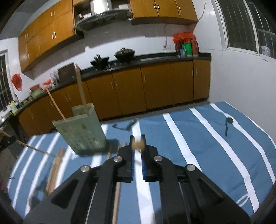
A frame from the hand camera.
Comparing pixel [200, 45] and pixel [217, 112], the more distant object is pixel [200, 45].
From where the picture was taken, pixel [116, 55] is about 4.5 ft away.
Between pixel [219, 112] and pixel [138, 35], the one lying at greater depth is pixel [138, 35].
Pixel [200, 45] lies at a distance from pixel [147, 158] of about 6.9 ft.
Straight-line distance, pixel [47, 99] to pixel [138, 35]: 6.4 ft.
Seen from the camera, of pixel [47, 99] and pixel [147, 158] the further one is pixel [47, 99].
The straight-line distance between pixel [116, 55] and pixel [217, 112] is 4.8 ft.
